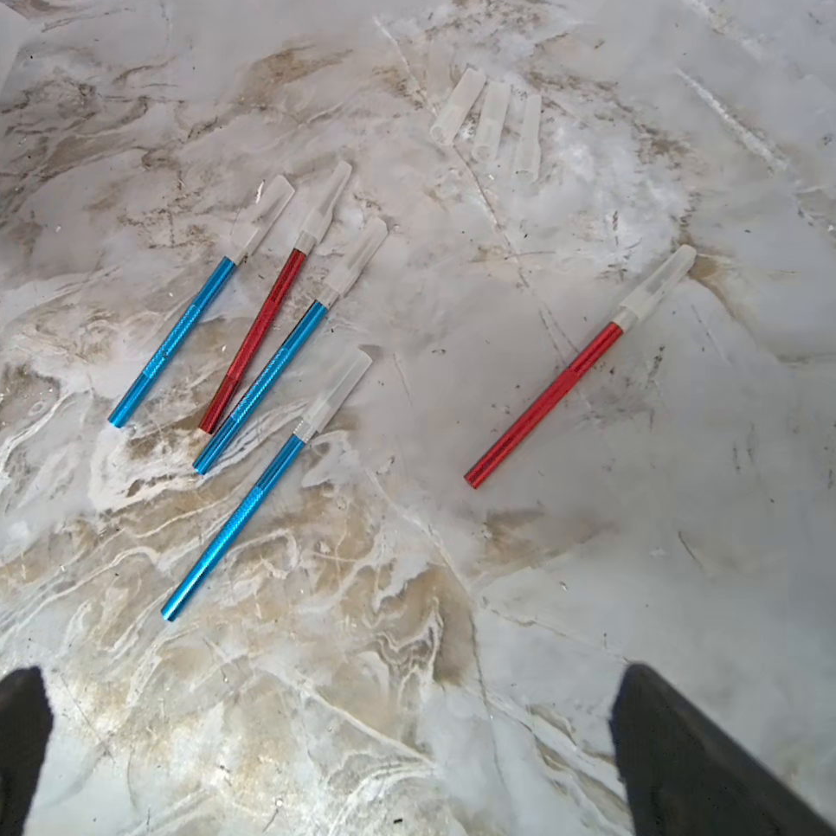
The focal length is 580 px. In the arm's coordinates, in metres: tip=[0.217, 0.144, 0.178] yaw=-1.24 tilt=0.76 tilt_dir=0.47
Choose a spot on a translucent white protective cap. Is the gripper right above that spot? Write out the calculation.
Translucent white protective cap: pixel (364, 247)
Spot straight below the gripper: (386, 609)
Gap right in the picture ~ -0.007 m
Gap up in the picture ~ 0.155 m
Picture right, in the arm's axes = (cos(yaw), sin(yaw)) = (cos(-1.24), sin(-1.24)) = (0.325, -0.946)
Picture up, in the arm's axes = (-sin(yaw), cos(yaw)) = (0.946, 0.325)
Move = gap right * picture right + gap up * picture up = -0.007 * (0.325, -0.946) + 0.155 * (0.946, 0.325) = (0.144, 0.057) m
Goal = tip + move = (0.217, 0.144) + (0.144, 0.057) = (0.361, 0.201) m
Distance to move = sqrt(0.144**2 + 0.057**2) = 0.155 m
Lined up (within 0.02 m)? 0.155 >= 0.02, so no
